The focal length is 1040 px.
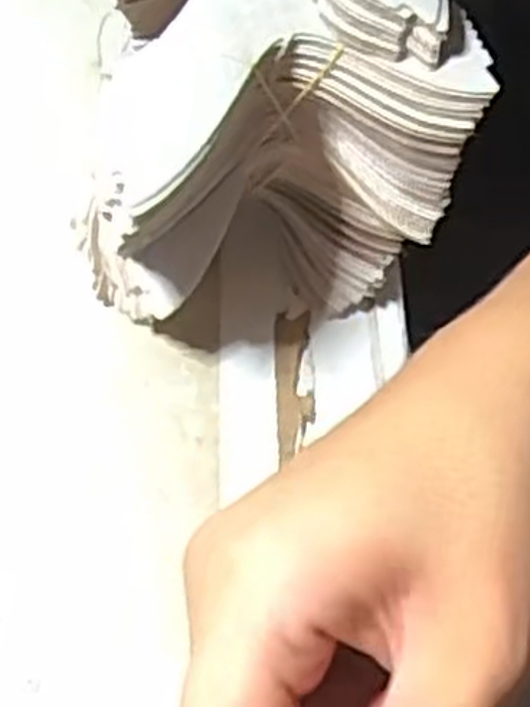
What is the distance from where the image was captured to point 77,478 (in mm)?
502

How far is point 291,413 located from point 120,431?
0.279 ft

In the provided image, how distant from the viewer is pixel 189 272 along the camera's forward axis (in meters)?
0.47

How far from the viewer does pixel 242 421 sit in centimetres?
51.7

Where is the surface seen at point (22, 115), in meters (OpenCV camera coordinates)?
(-0.140, -0.137, 0.581)

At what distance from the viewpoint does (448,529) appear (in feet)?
0.76

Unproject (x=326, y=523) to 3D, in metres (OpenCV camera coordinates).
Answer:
(0.013, 0.036, 0.227)

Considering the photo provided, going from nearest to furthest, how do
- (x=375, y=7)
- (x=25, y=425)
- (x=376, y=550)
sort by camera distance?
1. (x=376, y=550)
2. (x=375, y=7)
3. (x=25, y=425)

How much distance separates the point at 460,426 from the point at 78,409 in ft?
0.99

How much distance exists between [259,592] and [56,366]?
1.053ft

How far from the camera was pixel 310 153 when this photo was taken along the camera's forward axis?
0.48m

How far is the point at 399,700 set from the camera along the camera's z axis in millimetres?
218

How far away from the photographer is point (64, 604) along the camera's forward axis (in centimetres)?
48.3

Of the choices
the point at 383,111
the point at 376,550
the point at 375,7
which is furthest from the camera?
the point at 383,111

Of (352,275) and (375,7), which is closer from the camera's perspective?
(375,7)

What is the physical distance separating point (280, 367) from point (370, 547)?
30.5 centimetres

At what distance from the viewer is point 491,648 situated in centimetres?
22.2

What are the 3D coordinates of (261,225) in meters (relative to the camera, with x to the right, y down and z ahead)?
(-0.002, -0.068, 0.543)

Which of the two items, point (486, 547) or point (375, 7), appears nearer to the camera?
point (486, 547)

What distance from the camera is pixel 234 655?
222 millimetres

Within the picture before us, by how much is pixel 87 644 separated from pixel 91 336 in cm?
14.8

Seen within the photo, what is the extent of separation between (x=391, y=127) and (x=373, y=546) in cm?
22.9
